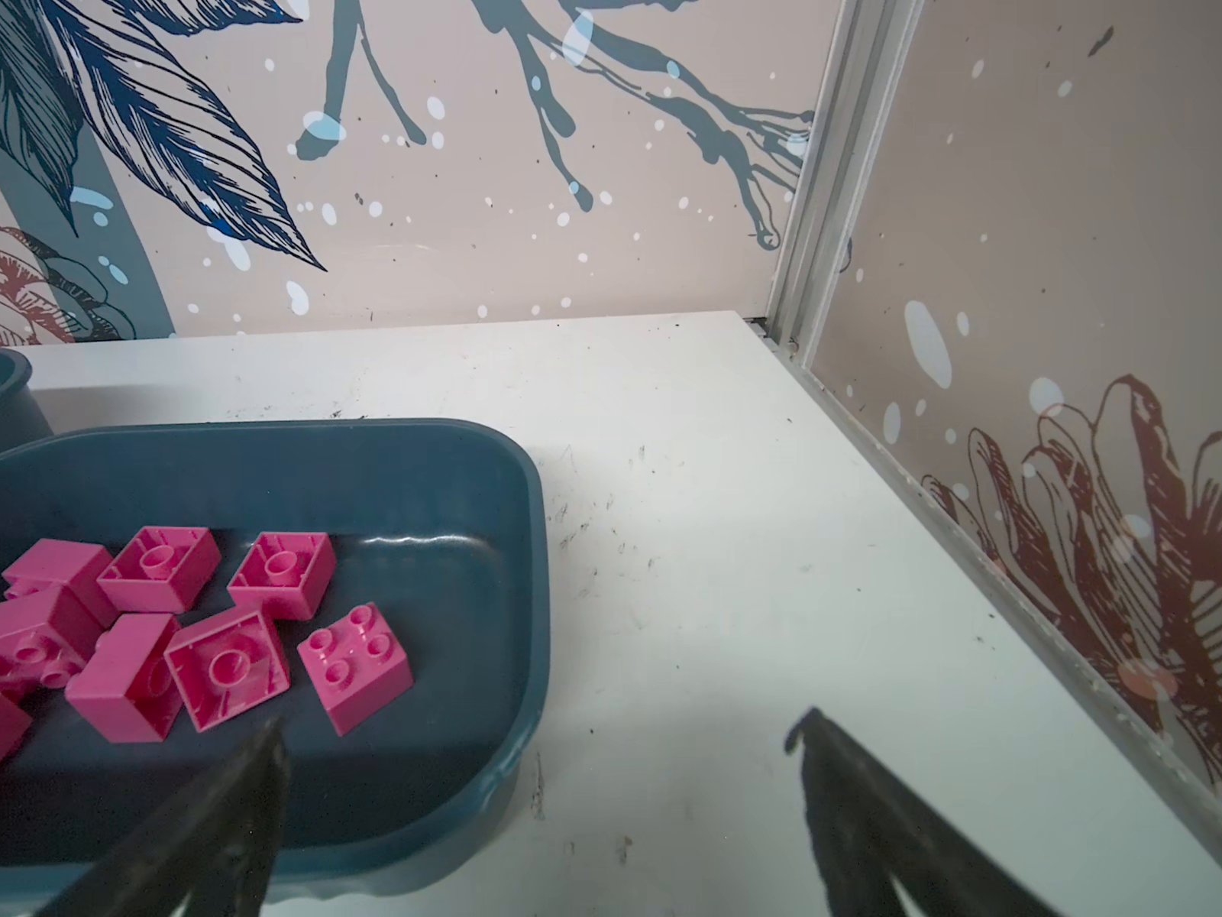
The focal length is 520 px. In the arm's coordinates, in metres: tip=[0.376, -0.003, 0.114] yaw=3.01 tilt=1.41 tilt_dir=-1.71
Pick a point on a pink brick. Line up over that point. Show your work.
Pink brick: at (353, 654)
Going straight down, the gripper lands: below the picture
Offset right in the picture ≈ -0.073 m
Offset up in the picture ≈ 0.072 m
Picture right, in the arm's axes = (cos(yaw), sin(yaw)) = (cos(3.01), sin(3.01)) = (-0.991, 0.131)
Picture up, in the arm's axes = (-sin(yaw), cos(yaw)) = (-0.131, -0.991)
Move = offset right × picture right + offset up × picture up = -0.073 × (-0.991, 0.131) + 0.072 × (-0.131, -0.991) = (0.063, -0.081) m
Goal = tip + move = (0.376, -0.003) + (0.063, -0.081) = (0.439, -0.084) m
Length of the move = √(0.063² + (-0.081)²) = 0.103 m
Lined up before the move (within 0.02 m)? 0.103 ≥ 0.02, so no
